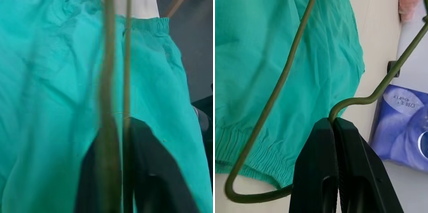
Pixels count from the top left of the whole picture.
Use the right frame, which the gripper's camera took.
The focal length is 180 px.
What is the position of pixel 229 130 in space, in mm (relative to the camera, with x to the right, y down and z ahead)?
(-74, 20, 138)

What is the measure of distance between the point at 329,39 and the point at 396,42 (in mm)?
586

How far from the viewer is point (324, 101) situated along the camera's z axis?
0.271 metres

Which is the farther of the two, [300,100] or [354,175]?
[300,100]

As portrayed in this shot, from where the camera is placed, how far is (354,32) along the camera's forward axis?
0.362 metres

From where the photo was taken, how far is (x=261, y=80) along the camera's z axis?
14.5cm

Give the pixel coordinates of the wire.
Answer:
(382, 83)

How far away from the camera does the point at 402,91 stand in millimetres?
591

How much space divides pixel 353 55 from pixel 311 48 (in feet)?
0.520

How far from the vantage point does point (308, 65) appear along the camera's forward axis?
234 millimetres

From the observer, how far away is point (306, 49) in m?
0.227

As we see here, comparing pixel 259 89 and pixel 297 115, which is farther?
pixel 297 115

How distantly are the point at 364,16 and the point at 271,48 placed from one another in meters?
0.324

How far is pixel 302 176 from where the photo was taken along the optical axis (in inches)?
2.37

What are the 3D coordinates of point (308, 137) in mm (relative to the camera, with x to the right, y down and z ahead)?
(-6, 14, 76)

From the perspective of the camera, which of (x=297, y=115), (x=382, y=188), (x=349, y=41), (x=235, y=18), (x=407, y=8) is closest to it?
(x=382, y=188)

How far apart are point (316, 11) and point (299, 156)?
0.702ft

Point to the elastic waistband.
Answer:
[217, 142]

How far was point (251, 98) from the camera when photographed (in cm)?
14.1
